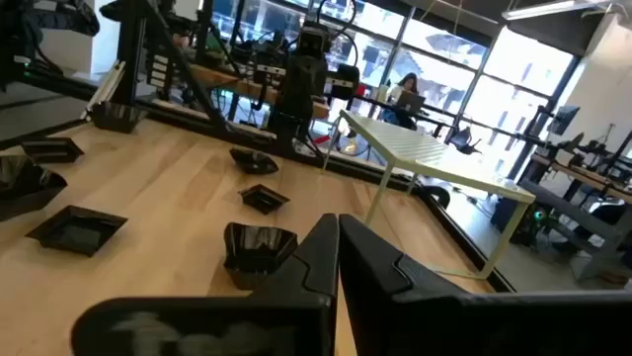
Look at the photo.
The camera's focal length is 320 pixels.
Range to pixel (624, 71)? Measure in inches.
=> 133.5 in
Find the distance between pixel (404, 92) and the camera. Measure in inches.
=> 157.3 in
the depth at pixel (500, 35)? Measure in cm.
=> 390.5 cm
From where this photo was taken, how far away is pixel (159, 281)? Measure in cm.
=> 30.3 cm
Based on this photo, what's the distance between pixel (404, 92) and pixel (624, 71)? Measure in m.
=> 2.269 m
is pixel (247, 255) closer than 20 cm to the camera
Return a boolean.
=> false
